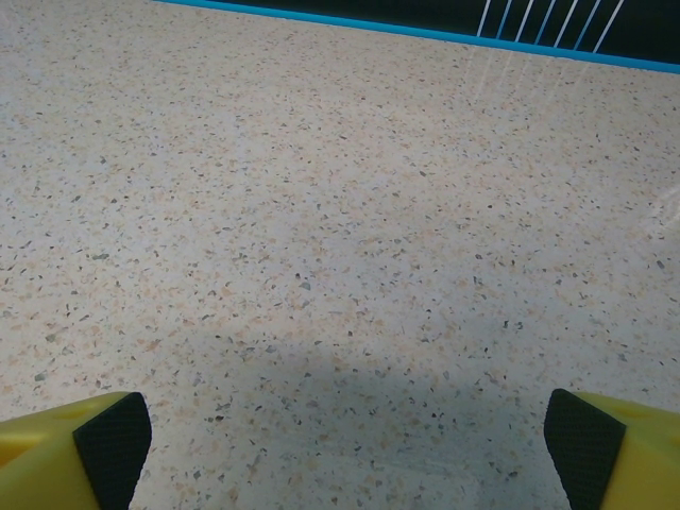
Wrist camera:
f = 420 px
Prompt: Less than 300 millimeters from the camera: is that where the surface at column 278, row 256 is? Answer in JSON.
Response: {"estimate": true}

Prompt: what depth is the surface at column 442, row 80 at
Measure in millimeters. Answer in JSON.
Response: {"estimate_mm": 324}

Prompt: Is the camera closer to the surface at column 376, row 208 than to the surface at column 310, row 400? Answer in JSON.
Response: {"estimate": false}

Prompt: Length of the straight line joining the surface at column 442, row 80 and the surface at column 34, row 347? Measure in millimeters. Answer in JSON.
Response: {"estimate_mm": 312}

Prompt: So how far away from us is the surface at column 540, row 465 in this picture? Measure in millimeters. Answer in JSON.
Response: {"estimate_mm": 155}

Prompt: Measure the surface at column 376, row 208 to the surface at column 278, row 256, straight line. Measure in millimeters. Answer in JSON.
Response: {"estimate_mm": 62}

